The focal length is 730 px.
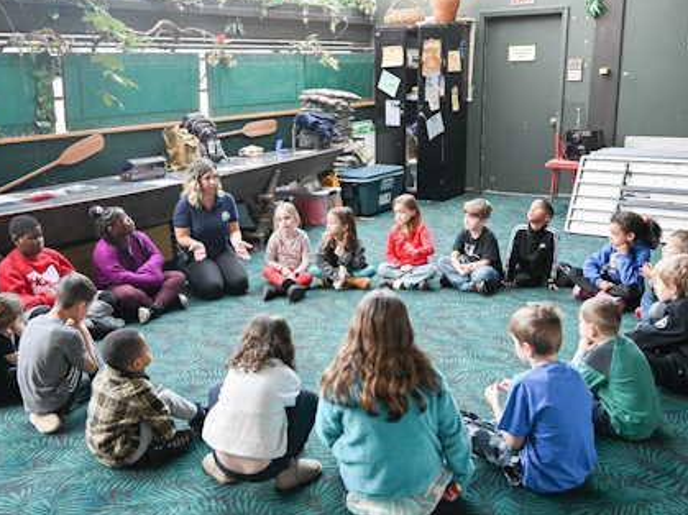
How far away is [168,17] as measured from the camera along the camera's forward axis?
21.1 feet

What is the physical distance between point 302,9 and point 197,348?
16.7ft

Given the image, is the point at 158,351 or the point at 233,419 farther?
the point at 158,351

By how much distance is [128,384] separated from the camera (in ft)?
9.41

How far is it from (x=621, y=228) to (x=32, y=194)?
4.02m

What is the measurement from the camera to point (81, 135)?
5693mm

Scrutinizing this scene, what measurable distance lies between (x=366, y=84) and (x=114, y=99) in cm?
417

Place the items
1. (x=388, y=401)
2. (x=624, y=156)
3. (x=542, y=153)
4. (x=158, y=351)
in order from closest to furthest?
(x=388, y=401), (x=158, y=351), (x=624, y=156), (x=542, y=153)

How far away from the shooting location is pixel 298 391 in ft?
8.86

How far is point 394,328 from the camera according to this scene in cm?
242

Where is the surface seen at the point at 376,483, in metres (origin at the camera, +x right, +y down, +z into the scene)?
(0.11, 0.77, 2.49)

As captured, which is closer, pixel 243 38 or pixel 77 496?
pixel 77 496

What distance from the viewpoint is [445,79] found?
8.46 meters

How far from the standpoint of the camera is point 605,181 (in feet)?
23.2

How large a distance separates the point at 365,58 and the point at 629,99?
3139 mm

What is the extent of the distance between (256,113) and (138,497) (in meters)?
5.40

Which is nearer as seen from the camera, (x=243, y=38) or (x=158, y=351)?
(x=158, y=351)

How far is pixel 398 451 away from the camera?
2.44 meters

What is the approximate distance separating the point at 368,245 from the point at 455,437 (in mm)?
4202

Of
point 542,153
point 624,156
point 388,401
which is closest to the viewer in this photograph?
point 388,401

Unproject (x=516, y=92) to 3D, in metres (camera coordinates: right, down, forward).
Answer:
(2.05, -1.97, 8.81)

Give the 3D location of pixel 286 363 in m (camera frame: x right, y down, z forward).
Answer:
(-0.21, 0.39, 2.68)

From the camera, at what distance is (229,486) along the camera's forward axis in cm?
283
